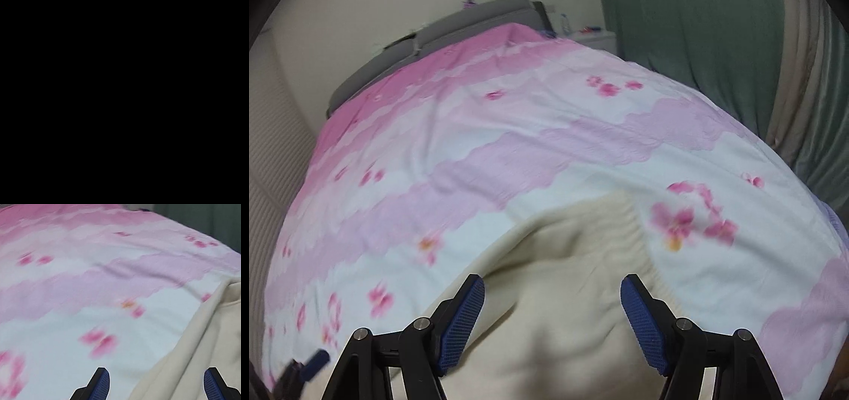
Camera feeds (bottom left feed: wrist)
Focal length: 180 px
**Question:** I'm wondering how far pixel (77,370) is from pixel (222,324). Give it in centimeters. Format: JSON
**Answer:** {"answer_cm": 22.5}

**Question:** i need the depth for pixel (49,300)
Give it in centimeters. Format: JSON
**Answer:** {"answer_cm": 32.0}

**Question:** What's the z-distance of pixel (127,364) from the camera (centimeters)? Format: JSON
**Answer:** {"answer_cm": 22.2}

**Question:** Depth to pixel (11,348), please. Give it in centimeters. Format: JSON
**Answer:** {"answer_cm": 22.3}

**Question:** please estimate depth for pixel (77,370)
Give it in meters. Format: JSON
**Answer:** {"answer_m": 0.207}

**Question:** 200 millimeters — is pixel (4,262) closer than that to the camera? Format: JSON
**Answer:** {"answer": false}

